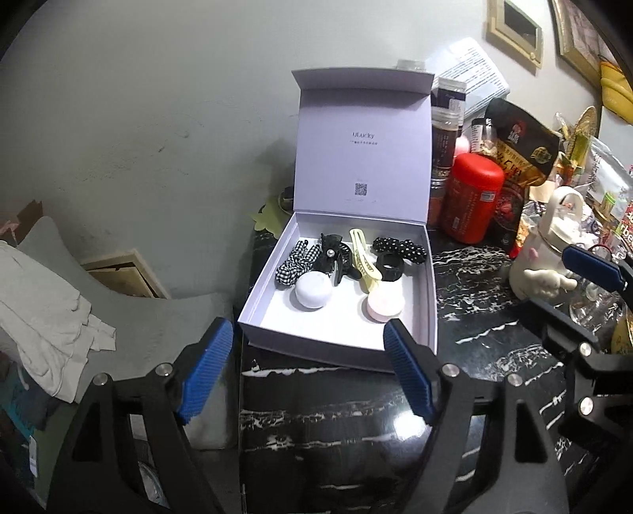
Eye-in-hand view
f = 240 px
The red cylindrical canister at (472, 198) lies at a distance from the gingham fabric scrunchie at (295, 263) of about thirty-two centimetres.
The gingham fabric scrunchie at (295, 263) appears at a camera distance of thirty-eight centimetres.
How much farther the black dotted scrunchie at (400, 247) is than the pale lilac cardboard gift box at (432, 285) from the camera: six centimetres.
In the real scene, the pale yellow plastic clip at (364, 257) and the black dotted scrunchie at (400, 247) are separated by six centimetres, point to point.
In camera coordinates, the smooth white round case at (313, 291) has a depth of thirty-two centimetres.
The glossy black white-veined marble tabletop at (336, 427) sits twenty-two centimetres from the camera.
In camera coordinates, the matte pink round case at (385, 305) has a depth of thirty centimetres.
